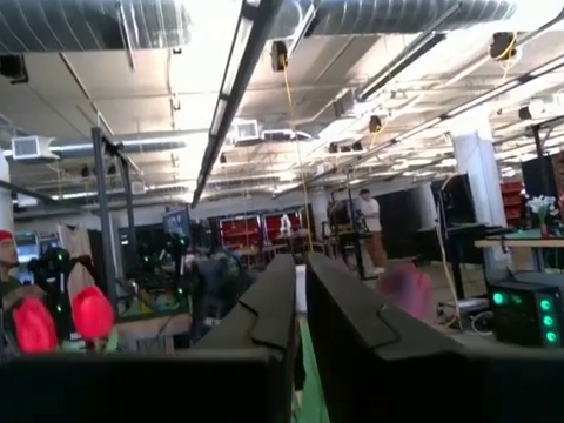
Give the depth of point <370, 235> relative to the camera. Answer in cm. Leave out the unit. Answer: 587
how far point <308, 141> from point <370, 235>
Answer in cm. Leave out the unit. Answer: 172
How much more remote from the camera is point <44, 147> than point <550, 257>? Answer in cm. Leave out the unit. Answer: 149
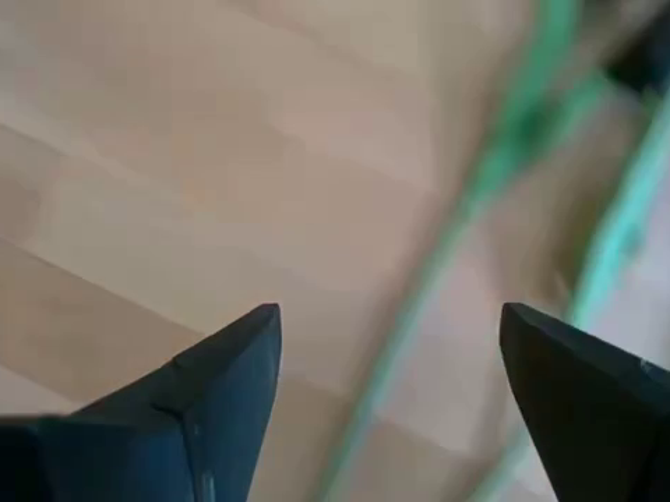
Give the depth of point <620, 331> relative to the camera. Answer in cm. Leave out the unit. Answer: 18
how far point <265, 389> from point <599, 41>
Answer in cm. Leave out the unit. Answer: 21
